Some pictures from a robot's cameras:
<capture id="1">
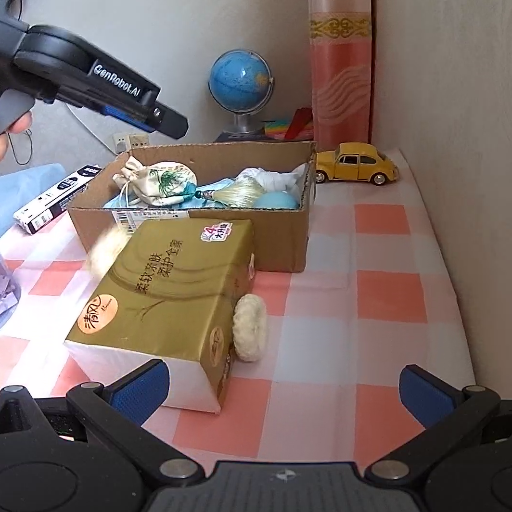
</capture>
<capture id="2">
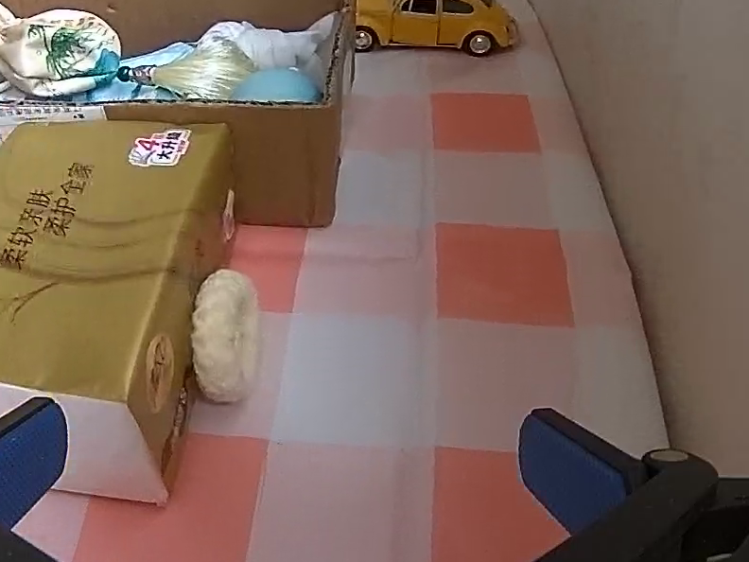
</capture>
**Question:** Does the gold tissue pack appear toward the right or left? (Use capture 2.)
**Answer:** left

